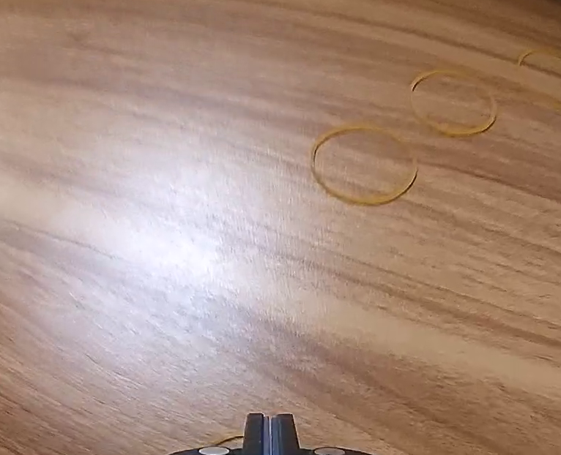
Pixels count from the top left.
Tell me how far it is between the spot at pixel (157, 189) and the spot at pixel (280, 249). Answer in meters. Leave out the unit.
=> 0.064
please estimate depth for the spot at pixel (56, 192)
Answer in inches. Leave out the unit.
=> 9.7
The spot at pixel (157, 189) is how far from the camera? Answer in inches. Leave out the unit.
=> 9.7
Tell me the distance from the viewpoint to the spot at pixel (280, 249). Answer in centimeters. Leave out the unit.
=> 23.0
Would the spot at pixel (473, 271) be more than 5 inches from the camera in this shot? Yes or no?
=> Yes
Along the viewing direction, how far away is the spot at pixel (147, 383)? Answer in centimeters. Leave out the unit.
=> 20.2
